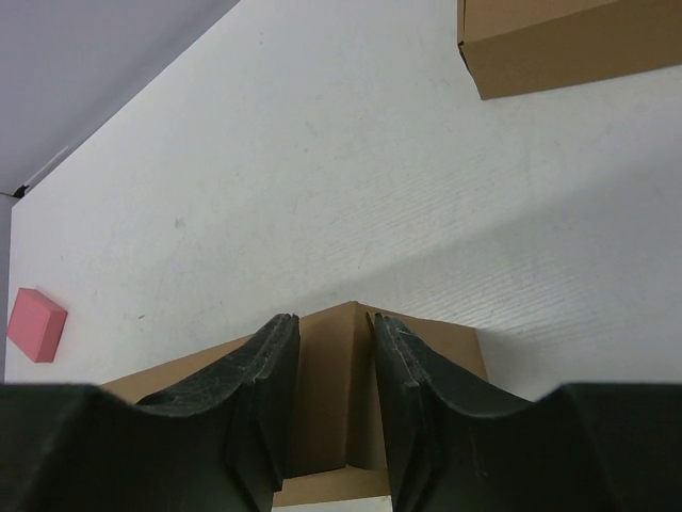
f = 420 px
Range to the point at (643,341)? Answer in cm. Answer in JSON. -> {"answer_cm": 25}
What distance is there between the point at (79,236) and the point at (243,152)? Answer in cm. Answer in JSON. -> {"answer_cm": 36}
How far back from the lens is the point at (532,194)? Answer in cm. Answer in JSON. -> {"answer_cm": 30}
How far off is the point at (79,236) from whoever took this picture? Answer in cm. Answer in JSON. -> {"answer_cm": 66}
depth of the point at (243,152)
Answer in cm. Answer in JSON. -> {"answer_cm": 49}
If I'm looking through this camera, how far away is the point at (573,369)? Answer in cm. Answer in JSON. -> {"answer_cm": 27}
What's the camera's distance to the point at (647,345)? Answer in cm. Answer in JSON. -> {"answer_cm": 25}
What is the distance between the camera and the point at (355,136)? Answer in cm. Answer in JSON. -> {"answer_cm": 40}
